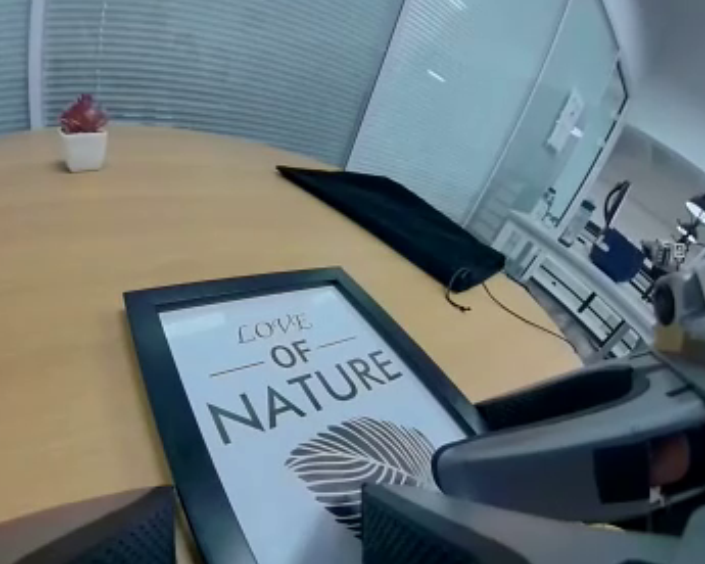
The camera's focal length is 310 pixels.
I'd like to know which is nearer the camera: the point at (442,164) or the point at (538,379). The closer one is the point at (538,379).
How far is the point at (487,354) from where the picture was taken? Close to 273 millimetres.
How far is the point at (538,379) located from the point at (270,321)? That's roughly 263 millimetres.
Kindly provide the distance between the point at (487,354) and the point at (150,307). About 268 millimetres.
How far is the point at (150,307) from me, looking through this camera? Estimated at 138 millimetres.
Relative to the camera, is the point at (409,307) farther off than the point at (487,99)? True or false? false
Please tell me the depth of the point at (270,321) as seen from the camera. That's 172 millimetres.
